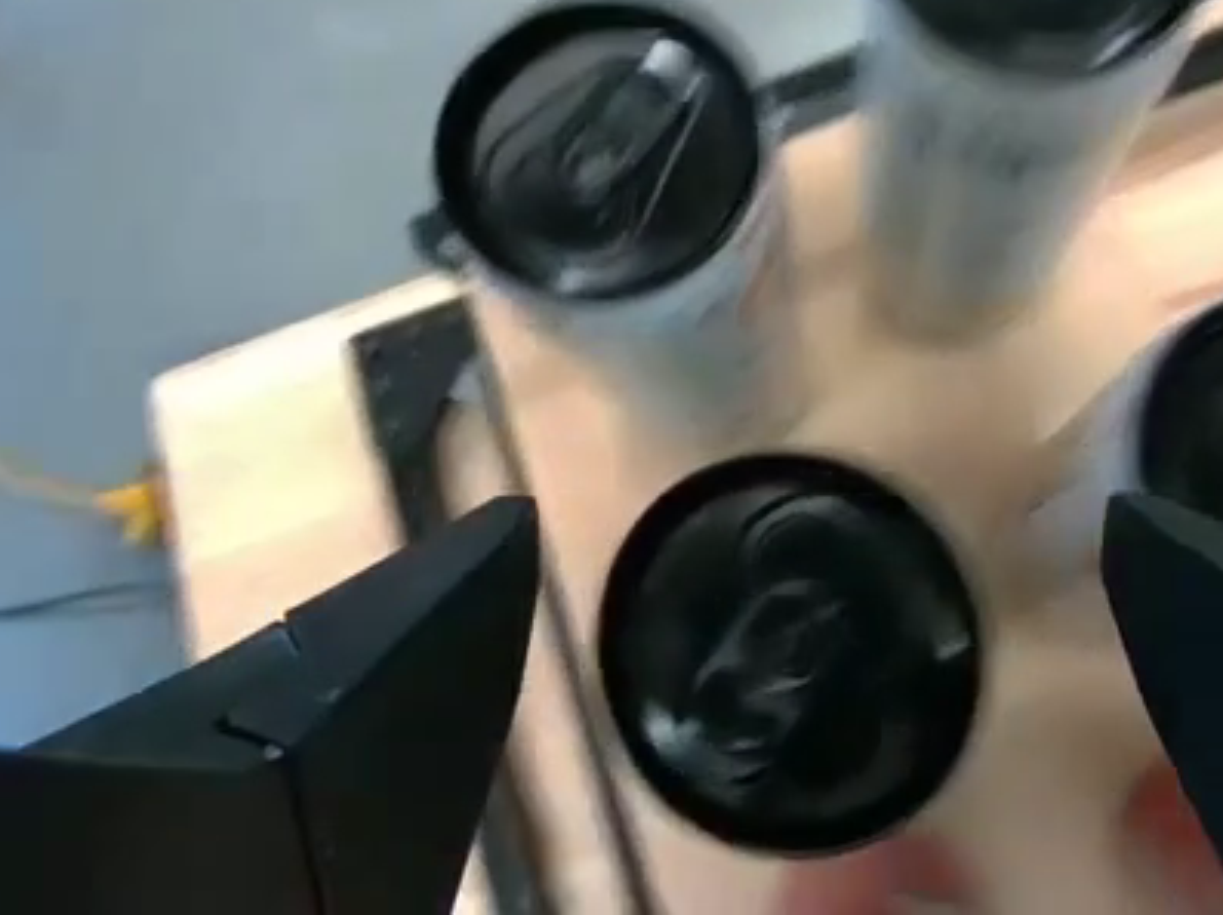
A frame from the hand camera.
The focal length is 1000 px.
[request] How wide does the black-topped can @ column 790, row 620 measure (millimeters)?
[reply] 52 millimetres
[request] Tell me: the black-topped can @ column 790, row 620 or the far-end can @ column 614, row 207, which is nearer the camera?
[reply] the black-topped can
